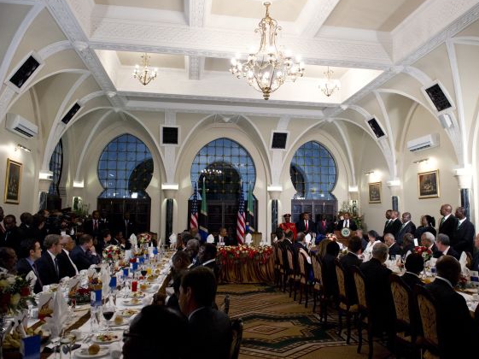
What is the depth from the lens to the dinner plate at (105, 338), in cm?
291.2
